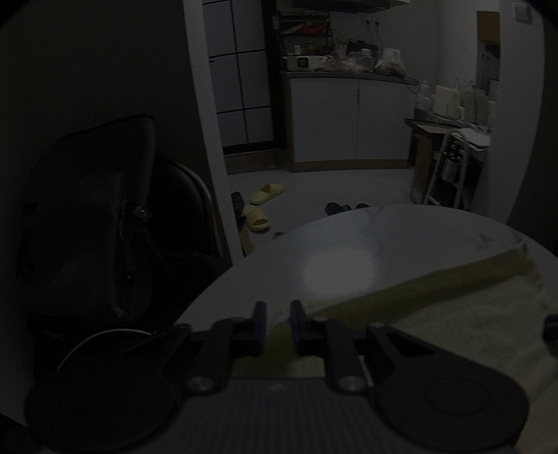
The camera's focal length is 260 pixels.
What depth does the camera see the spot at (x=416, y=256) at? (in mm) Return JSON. {"estimate_mm": 235}
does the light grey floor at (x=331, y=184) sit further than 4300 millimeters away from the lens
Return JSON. {"estimate": false}
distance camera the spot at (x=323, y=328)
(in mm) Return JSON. {"estimate_mm": 103}
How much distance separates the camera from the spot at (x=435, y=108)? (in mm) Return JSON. {"estimate_mm": 1525}
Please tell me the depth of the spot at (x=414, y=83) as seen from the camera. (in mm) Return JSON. {"estimate_mm": 1411}
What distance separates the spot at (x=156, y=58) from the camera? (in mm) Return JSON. {"estimate_mm": 392}
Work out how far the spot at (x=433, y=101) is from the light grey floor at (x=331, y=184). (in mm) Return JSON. {"estimate_mm": 1152}
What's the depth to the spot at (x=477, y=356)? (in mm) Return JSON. {"estimate_mm": 142}
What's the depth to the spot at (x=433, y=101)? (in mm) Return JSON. {"estimate_mm": 1543}
